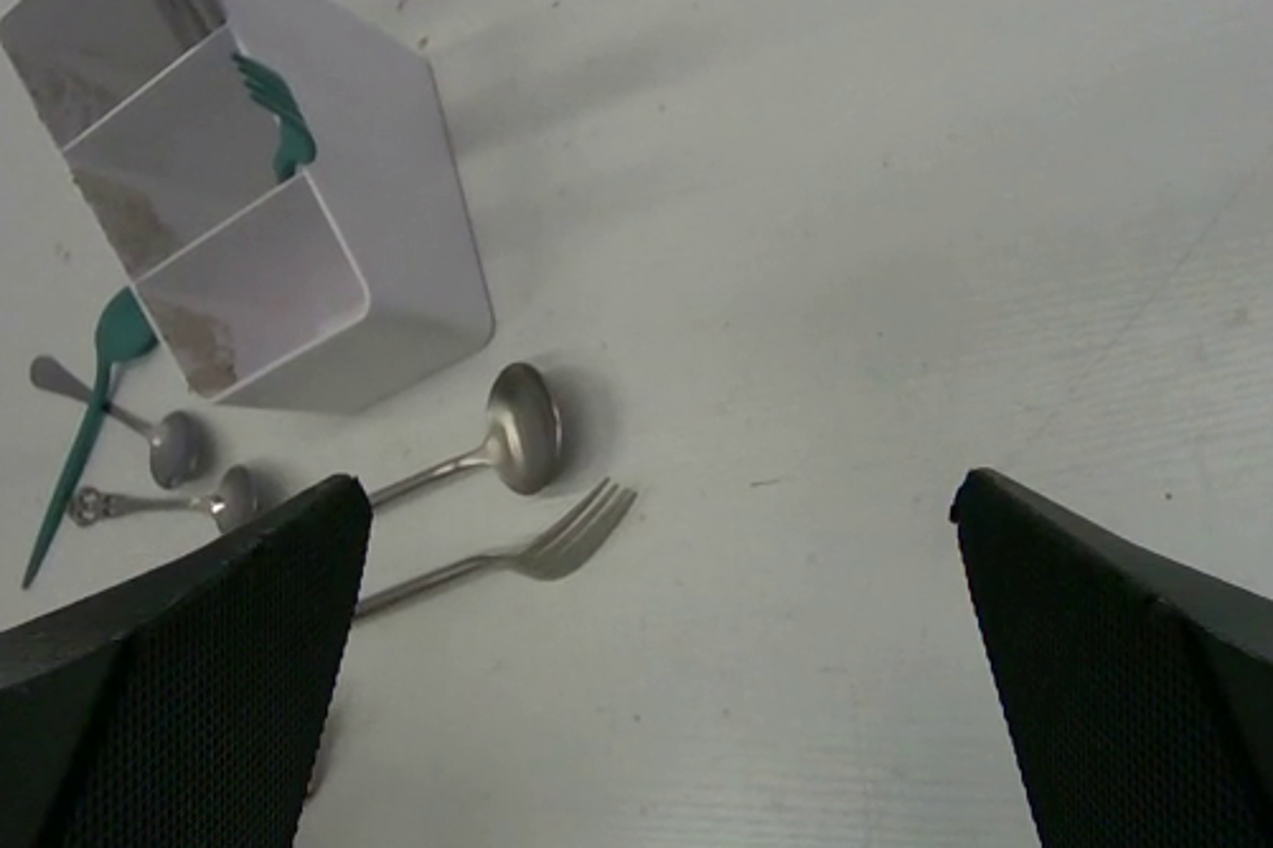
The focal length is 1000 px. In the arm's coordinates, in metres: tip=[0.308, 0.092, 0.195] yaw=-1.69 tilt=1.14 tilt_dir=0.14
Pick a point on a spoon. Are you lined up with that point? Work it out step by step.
Spoon: at (519, 445)
Where the gripper would land if it went straight down: (962, 506)
Error right in the image ≈ -0.152 m
Error up in the image ≈ 0.024 m
Image right, in the arm's axes = (cos(yaw), sin(yaw)) = (cos(-1.69), sin(-1.69)) = (-0.119, -0.993)
Image up, in the arm's axes = (-sin(yaw), cos(yaw)) = (0.993, -0.119)
Move = error right * image right + error up * image up = -0.152 * (-0.119, -0.993) + 0.024 * (0.993, -0.119) = (0.042, 0.148) m
Goal = tip + move = (0.308, 0.092) + (0.042, 0.148) = (0.350, 0.240) m
Distance to move = sqrt(0.042^2 + 0.148^2) = 0.154 m
Lined up (within 0.02 m)? 0.154 >= 0.02, so no
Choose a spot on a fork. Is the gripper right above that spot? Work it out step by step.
Fork: at (570, 542)
Where the gripper would land if it went straight down: (962, 506)
Error right in the image ≈ -0.142 m
Error up in the image ≈ -0.011 m
Image right, in the arm's axes = (cos(yaw), sin(yaw)) = (cos(-1.69), sin(-1.69)) = (-0.119, -0.993)
Image up, in the arm's axes = (-sin(yaw), cos(yaw)) = (0.993, -0.119)
Move = error right * image right + error up * image up = -0.142 * (-0.119, -0.993) + (-0.011) * (0.993, -0.119) = (0.006, 0.142) m
Goal = tip + move = (0.308, 0.092) + (0.006, 0.142) = (0.314, 0.234) m
Distance to move = sqrt(0.006^2 + 0.142^2) = 0.142 m
Lined up (within 0.02 m)? 0.142 >= 0.02, so no
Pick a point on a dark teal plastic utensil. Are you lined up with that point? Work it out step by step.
Dark teal plastic utensil: at (125, 333)
Where the gripper would land if it went straight down: (962, 506)
Error right in the image ≈ -0.405 m
Error up in the image ≈ 0.092 m
Image right, in the arm's axes = (cos(yaw), sin(yaw)) = (cos(-1.69), sin(-1.69)) = (-0.119, -0.993)
Image up, in the arm's axes = (-sin(yaw), cos(yaw)) = (0.993, -0.119)
Move = error right * image right + error up * image up = -0.405 * (-0.119, -0.993) + 0.092 * (0.993, -0.119) = (0.140, 0.391) m
Goal = tip + move = (0.308, 0.092) + (0.140, 0.391) = (0.448, 0.483) m
Distance to move = sqrt(0.140^2 + 0.391^2) = 0.415 m
Lined up (within 0.02 m)? 0.415 >= 0.02, so no
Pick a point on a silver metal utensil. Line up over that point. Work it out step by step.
Silver metal utensil: at (232, 503)
Where the gripper would land if it went straight down: (962, 506)
Error right in the image ≈ -0.311 m
Error up in the image ≈ 0.005 m
Image right, in the arm's axes = (cos(yaw), sin(yaw)) = (cos(-1.69), sin(-1.69)) = (-0.119, -0.993)
Image up, in the arm's axes = (-sin(yaw), cos(yaw)) = (0.993, -0.119)
Move = error right * image right + error up * image up = -0.311 * (-0.119, -0.993) + 0.005 * (0.993, -0.119) = (0.042, 0.308) m
Goal = tip + move = (0.308, 0.092) + (0.042, 0.308) = (0.350, 0.400) m
Distance to move = sqrt(0.042^2 + 0.308^2) = 0.311 m
Lined up to begin with (within 0.02 m)? 0.311 >= 0.02, so no
